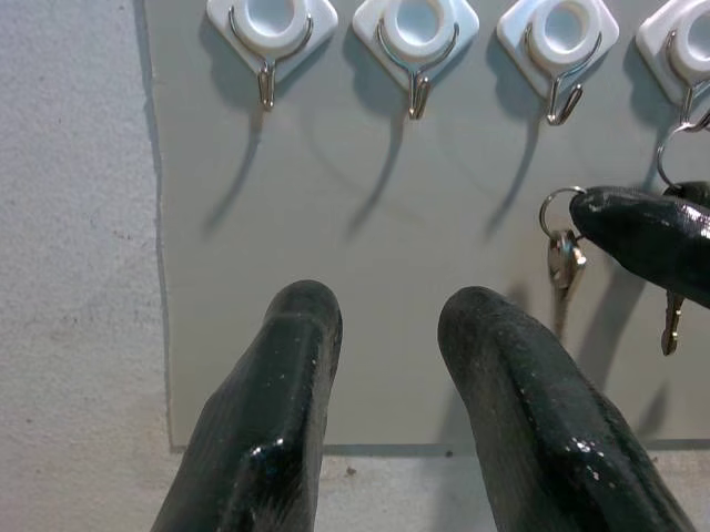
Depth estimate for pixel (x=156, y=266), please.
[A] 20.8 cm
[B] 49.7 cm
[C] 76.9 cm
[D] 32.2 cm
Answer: [A]
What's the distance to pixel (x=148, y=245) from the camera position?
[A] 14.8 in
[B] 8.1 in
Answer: [B]
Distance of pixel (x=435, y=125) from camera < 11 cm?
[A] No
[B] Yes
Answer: [A]
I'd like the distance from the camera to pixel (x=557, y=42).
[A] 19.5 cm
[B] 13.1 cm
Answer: [A]
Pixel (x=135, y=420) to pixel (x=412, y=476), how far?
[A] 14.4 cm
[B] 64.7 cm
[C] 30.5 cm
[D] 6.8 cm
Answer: [A]
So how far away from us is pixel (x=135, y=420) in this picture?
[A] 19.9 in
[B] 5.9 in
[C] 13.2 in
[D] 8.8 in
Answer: [D]
